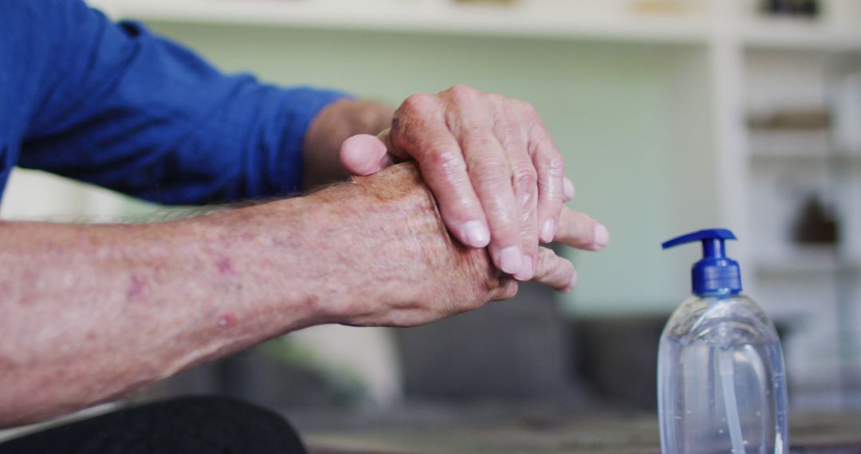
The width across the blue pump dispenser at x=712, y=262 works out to 2 in.
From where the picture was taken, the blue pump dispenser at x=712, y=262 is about 34 in away.
